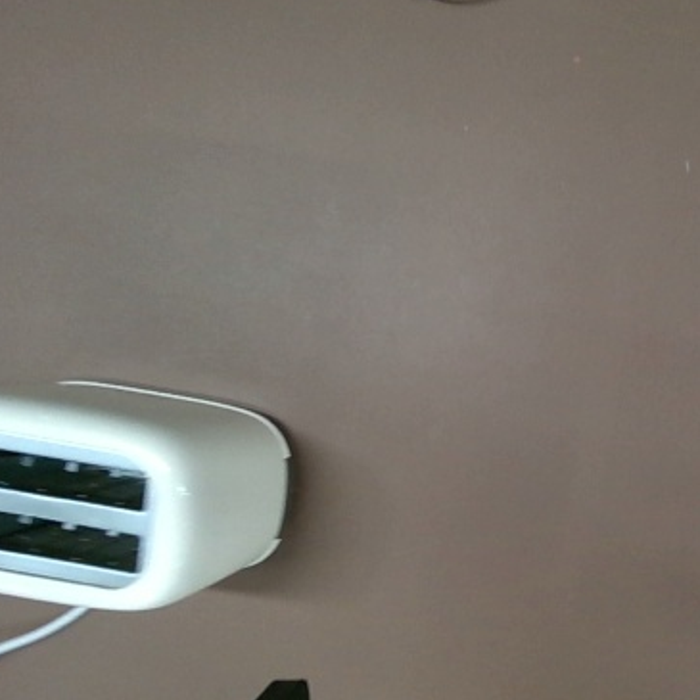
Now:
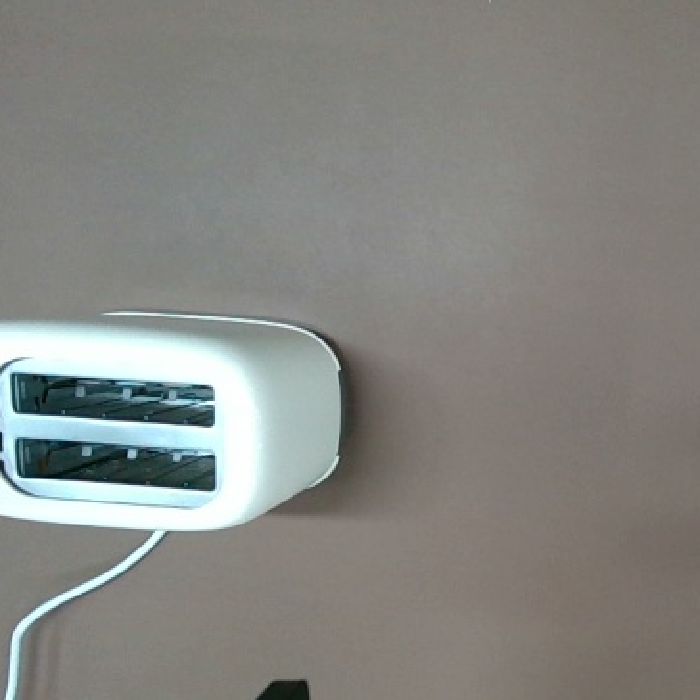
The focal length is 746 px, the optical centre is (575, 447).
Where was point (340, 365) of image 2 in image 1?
[289, 452]
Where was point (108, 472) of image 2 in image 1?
[41, 542]
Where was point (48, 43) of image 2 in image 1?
[53, 130]
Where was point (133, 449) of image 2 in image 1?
[65, 523]
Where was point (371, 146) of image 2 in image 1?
[341, 249]
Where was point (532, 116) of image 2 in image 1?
[495, 235]
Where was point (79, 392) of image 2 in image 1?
[25, 461]
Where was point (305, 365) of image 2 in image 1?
[249, 453]
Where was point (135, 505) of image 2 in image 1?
[59, 580]
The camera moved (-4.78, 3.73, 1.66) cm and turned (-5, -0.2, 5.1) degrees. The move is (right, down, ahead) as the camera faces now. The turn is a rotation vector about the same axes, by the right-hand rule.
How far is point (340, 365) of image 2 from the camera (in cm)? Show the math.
In image 1: (289, 452)
Lens distortion: small
Corrected for the turn = (289, 452) rotated by (5, 0.2, -5.1) degrees = (290, 412)
Shift in x = 290 − 340 = -50 px
Pixels from centre = 290 − 575 = -285 px
Depth = (focal length × move right − pixels from centre × move ahead) ÷ shift = (746 × (-4.78) − (-285) × 1.66) ÷ (-50) = (-3565.88 − (-473.1)) ÷ (-50) = -3092.78 ÷ (-50) = 61.9 cm
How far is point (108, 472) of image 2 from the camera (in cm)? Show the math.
In image 1: (41, 542)
Lens distortion: too large to triangulate
Depth by eye ≈ 50.5 cm
